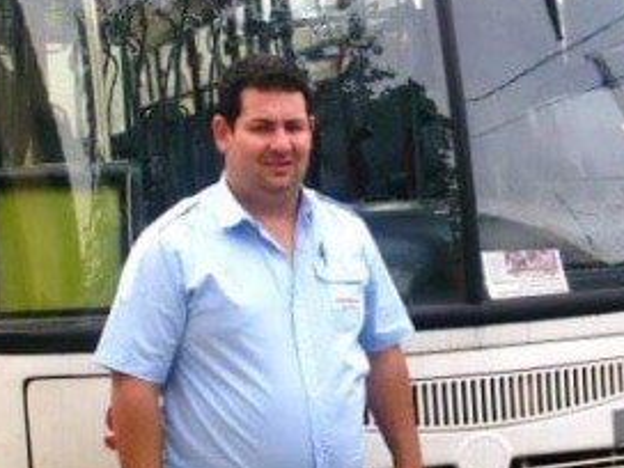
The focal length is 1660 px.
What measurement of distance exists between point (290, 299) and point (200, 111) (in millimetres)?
847

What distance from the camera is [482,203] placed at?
4331mm

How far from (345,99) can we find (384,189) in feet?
0.83

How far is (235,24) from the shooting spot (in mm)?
4286

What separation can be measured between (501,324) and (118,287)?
1.03 m

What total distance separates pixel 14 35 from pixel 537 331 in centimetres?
153

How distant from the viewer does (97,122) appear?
163 inches

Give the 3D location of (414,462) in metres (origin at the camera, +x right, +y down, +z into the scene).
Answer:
(0.23, 0.52, 3.82)

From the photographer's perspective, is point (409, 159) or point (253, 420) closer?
point (253, 420)

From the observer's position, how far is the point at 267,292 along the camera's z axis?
3529 millimetres

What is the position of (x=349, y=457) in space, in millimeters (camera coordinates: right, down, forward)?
(82, 484, 3617)

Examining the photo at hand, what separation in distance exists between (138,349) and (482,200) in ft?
4.05

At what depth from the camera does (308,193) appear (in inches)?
148

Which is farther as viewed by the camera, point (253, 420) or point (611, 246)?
point (611, 246)

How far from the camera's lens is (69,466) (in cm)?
407

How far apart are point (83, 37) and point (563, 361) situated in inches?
58.4

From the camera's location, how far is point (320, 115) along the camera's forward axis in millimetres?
4318

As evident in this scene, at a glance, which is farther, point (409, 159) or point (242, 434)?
point (409, 159)

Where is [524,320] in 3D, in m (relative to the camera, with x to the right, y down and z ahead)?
(0.55, 0.22, 4.29)

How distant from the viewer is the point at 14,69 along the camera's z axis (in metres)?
4.15

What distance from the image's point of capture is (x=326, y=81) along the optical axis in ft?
14.2
